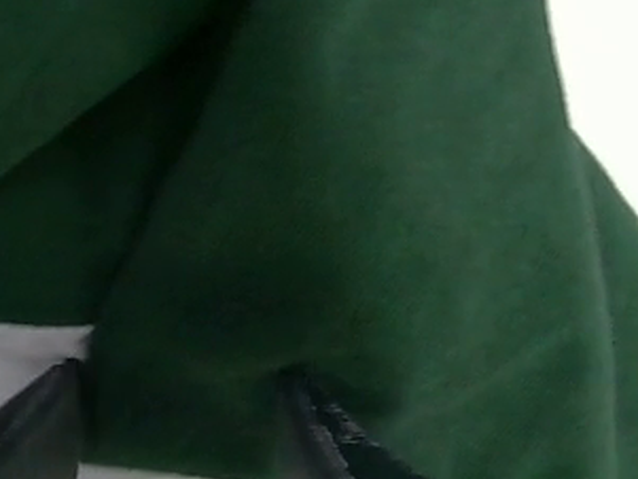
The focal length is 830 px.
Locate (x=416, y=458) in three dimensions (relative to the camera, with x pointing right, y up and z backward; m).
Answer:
(0.017, -0.039, -0.148)

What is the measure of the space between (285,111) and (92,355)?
5.5cm

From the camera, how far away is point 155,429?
0.15 m

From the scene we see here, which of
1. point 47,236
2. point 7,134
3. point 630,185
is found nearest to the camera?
point 7,134

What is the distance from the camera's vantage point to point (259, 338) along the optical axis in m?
0.14

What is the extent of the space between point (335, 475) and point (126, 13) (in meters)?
0.07

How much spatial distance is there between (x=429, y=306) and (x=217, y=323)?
34 millimetres

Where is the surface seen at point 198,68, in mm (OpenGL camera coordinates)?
(-18, 26, -125)

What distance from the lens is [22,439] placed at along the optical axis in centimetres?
10.0

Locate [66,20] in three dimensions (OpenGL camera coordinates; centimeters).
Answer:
(-3.2, 2.8, -10.3)

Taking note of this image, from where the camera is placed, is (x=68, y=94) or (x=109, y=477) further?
(x=109, y=477)

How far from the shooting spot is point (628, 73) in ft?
0.71

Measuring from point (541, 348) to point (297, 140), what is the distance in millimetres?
58

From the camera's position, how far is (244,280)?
0.13 metres

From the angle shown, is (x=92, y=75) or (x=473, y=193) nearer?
(x=92, y=75)

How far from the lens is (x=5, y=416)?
0.358 ft

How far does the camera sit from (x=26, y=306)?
13.1 centimetres

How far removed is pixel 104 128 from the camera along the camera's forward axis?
12.6 centimetres

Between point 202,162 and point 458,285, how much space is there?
4.6cm

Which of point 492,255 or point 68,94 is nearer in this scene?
point 68,94

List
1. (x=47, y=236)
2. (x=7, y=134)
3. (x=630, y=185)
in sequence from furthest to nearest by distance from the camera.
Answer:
(x=630, y=185), (x=47, y=236), (x=7, y=134)

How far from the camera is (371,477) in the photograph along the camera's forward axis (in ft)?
0.31
